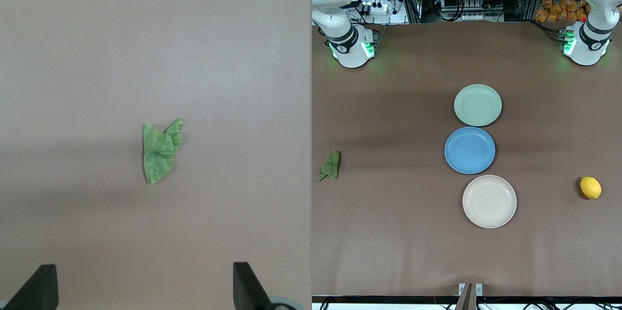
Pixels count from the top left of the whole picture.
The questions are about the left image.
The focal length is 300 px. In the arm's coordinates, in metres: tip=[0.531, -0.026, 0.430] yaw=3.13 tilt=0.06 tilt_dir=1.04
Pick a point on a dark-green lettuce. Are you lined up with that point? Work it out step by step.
Dark-green lettuce: pixel (161, 151)
Going straight down, the gripper lands at: (164, 152)
Gap right in the picture ~ -0.007 m
Gap up in the picture ~ 0.001 m
Picture right, in the arm's axes = (cos(yaw), sin(yaw)) = (cos(3.13), sin(3.13)) = (-1.000, 0.012)
Picture up, in the arm's axes = (-sin(yaw), cos(yaw)) = (-0.012, -1.000)
Move = gap right * picture right + gap up * picture up = -0.007 * (-1.000, 0.012) + 0.001 * (-0.012, -1.000) = (0.007, -0.001) m
Target = tip + move = (0.531, -0.026) + (0.007, -0.001) = (0.538, -0.027) m
Length of the move = sqrt(0.007**2 + (-0.001)**2) = 0.007 m
Lined up (within 0.02 m)? 0.007 < 0.02, so yes
